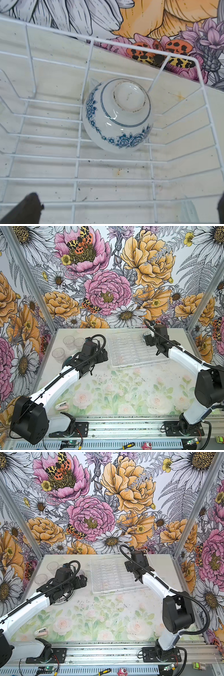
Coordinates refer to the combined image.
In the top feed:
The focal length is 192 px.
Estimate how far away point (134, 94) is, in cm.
27.2
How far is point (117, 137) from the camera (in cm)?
26.0
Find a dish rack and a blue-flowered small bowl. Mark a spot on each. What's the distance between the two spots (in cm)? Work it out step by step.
Dish rack: pixel (76, 180), depth ≈ 27.2 cm
Blue-flowered small bowl: pixel (117, 115), depth ≈ 25.7 cm
Offset across the image ≈ 10.4 cm
Depth offset = 27.2 − 25.7 = 1.5 cm
Distance = √(offset across the image² + depth offset²) = √(10.4² + 1.5²) = 10.5 cm
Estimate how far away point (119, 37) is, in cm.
39.6
